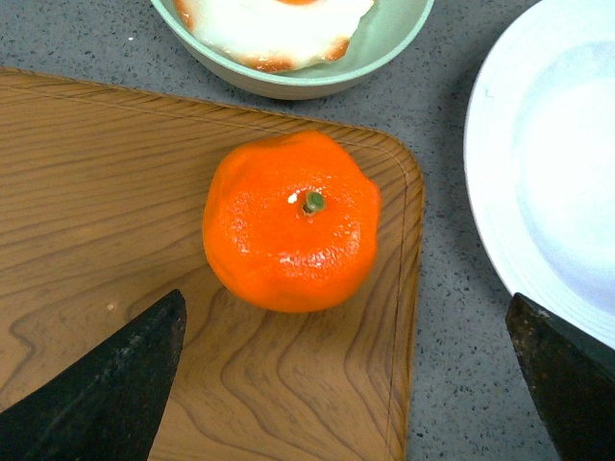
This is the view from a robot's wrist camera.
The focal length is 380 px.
For the log: distance between the surface at (122, 19) and the surface at (470, 77)? Give it in cm. A rough figure will do. Answer in a sentence.
=> The real-world distance between the surface at (122, 19) and the surface at (470, 77) is approximately 20 cm.
For the log: distance between the surface at (208, 405) and the surface at (402, 167)? Give it in cm. A rough figure will do. Answer in a sentence.
=> The real-world distance between the surface at (208, 405) and the surface at (402, 167) is approximately 15 cm.
For the log: distance between the surface at (29, 411) and the surface at (99, 273)? Give it in cm. A rough figure will do. Answer in a sentence.
=> The real-world distance between the surface at (29, 411) and the surface at (99, 273) is approximately 13 cm.
Find the depth of the surface at (444, 241). Give it in cm. A rough figure will do. Answer in a sentence.
=> From the viewpoint of this photo, the surface at (444, 241) is 22 cm away.
